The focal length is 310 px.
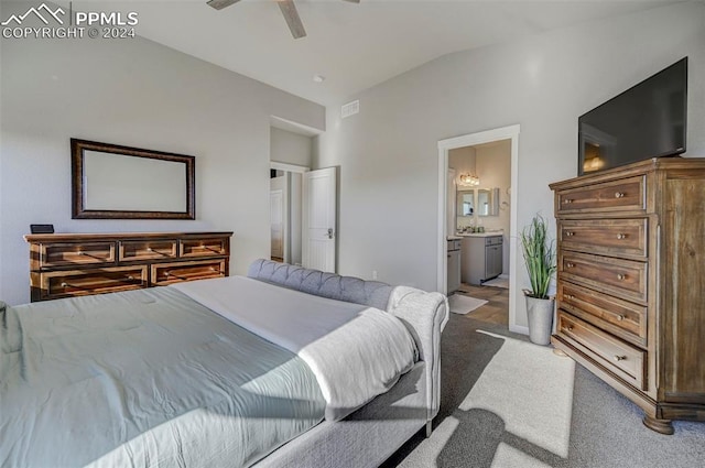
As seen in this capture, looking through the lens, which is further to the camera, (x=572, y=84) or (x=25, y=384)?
(x=572, y=84)

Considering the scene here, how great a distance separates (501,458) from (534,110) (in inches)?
120

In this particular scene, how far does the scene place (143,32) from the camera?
3.28 meters

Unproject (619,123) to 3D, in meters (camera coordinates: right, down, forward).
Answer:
(2.00, -0.82, 2.31)

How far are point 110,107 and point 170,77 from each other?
2.44 feet

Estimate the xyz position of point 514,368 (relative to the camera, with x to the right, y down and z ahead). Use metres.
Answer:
(1.27, 1.05, 2.40)

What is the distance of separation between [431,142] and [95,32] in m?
3.78

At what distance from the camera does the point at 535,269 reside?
291 centimetres

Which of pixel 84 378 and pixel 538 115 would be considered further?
pixel 538 115

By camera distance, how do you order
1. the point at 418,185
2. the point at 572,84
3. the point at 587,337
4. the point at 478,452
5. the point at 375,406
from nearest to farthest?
the point at 375,406
the point at 478,452
the point at 587,337
the point at 572,84
the point at 418,185

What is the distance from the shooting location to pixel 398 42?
3.44m

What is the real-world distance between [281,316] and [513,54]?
3529 millimetres

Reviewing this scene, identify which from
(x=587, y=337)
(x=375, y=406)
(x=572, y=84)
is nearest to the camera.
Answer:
(x=375, y=406)

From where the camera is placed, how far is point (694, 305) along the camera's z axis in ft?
5.51

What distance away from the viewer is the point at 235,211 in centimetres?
421

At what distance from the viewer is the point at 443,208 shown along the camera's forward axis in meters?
3.84

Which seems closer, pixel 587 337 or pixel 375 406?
pixel 375 406

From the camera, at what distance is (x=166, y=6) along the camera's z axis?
2.87m

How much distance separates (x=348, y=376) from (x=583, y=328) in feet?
6.75

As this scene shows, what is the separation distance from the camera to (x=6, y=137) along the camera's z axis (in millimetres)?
2664

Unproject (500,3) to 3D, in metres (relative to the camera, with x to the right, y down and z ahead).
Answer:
(1.30, -2.02, 2.71)

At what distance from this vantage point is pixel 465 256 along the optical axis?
230 inches

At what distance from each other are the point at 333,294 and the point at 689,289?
6.41ft
